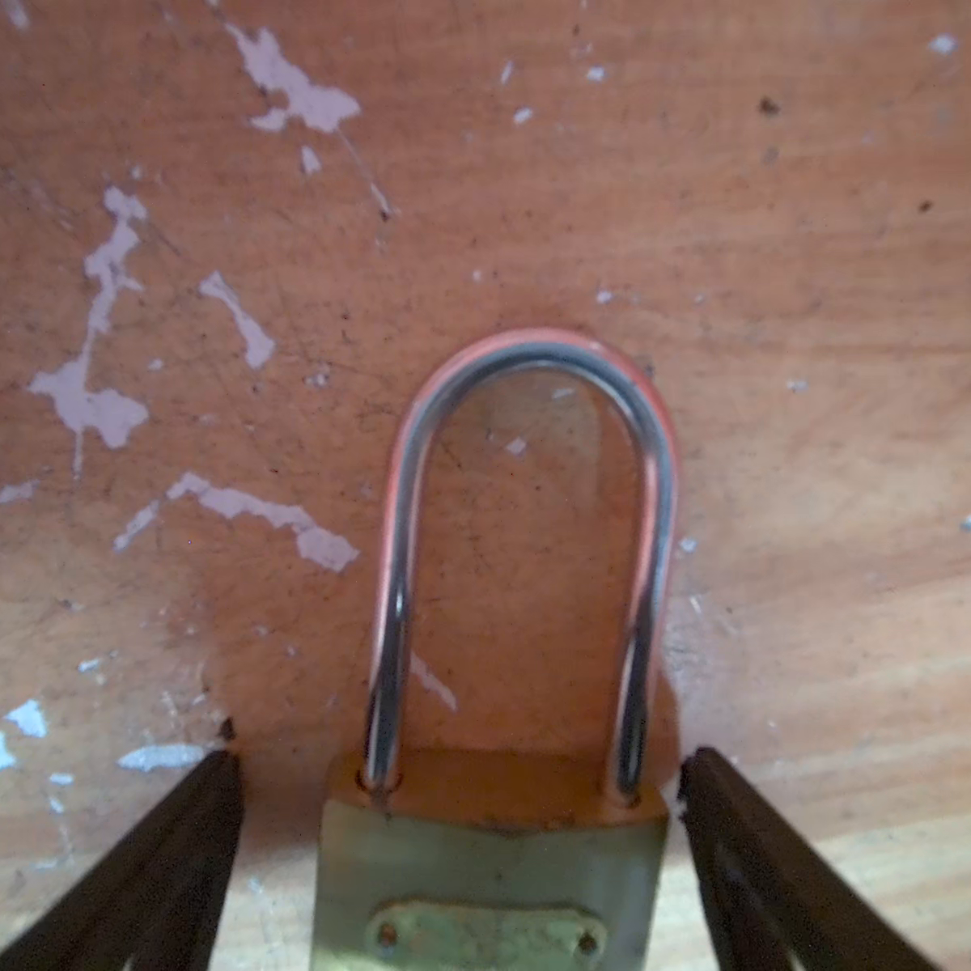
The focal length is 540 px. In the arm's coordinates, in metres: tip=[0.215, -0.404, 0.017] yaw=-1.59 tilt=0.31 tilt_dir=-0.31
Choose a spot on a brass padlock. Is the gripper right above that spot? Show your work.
Brass padlock: at (486, 861)
Going straight down, the gripper lands at: (455, 781)
Gap right in the image ≈ 0.004 m
Gap up in the image ≈ -0.005 m
Image right, in the arm's axes = (cos(yaw), sin(yaw)) = (cos(-1.59), sin(-1.59)) = (-0.019, -1.000)
Image up, in the arm's axes = (-sin(yaw), cos(yaw)) = (1.000, -0.019)
Move = gap right × image right + gap up × image up = 0.004 × (-0.019, -1.000) + (-0.005) × (1.000, -0.019) = (-0.005, -0.004) m
Target = tip + move = (0.215, -0.404) + (-0.005, -0.004) = (0.210, -0.408) m
Distance to move = √((-0.005)² + (-0.004)²) = 0.006 m
Lined up (within 0.02 m)? 0.006 < 0.02, so yes
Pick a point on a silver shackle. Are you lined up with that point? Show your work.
Silver shackle: at (508, 352)
Going straight down, the gripper lands at: (455, 781)
Gap right in the image ≈ 0.009 m
Gap up in the image ≈ 0.068 m
Image right, in the arm's axes = (cos(yaw), sin(yaw)) = (cos(-1.59), sin(-1.59)) = (-0.019, -1.000)
Image up, in the arm's axes = (-sin(yaw), cos(yaw)) = (1.000, -0.019)
Move = gap right × image right + gap up × image up = 0.009 × (-0.019, -1.000) + 0.068 × (1.000, -0.019) = (0.068, -0.010) m
Target = tip + move = (0.215, -0.404) + (0.068, -0.010) = (0.283, -0.414) m
Distance to move = √(0.068² + (-0.010)²) = 0.069 m
Lined up (within 0.02 m)? 0.069 ≥ 0.02, so no
